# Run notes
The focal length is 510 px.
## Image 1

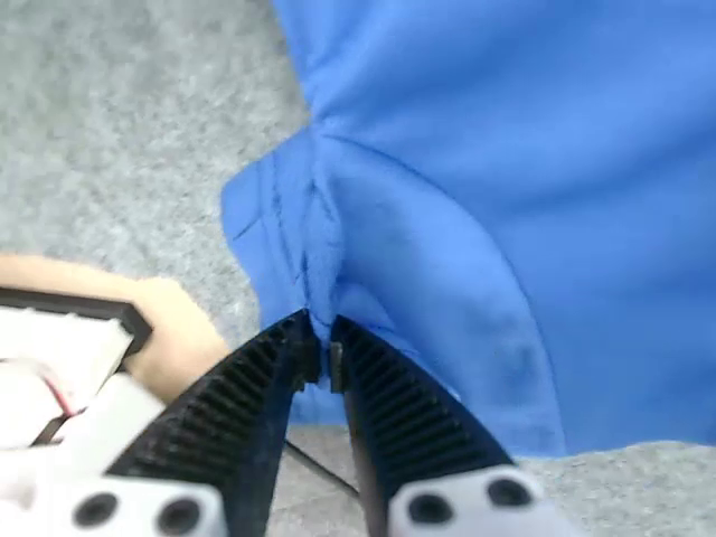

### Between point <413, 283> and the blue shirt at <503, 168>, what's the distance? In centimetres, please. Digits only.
4.0

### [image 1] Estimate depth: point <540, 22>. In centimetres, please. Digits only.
10.9

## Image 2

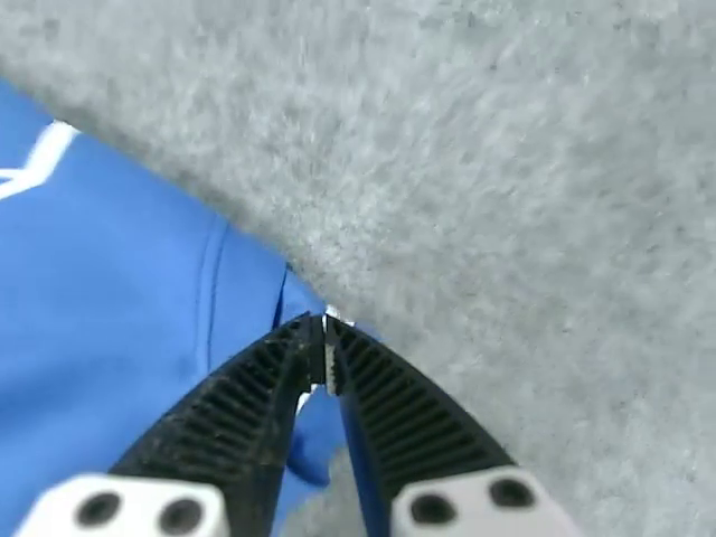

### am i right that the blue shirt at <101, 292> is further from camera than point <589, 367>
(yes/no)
No.

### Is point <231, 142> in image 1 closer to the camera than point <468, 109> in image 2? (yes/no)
Yes.

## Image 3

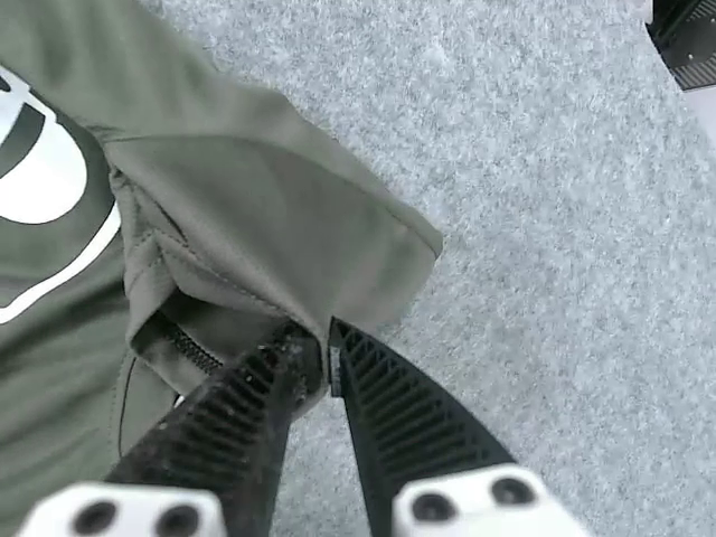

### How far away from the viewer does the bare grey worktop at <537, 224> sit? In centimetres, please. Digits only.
25.8

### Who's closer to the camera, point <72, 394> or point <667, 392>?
point <72, 394>

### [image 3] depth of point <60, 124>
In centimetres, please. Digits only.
18.4

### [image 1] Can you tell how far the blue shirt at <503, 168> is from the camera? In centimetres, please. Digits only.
12.6

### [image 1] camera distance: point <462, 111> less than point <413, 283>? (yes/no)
Yes.

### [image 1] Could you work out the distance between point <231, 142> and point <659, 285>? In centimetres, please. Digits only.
12.0

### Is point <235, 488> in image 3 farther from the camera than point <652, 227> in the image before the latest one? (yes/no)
No.

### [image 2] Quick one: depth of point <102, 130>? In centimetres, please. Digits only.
14.7

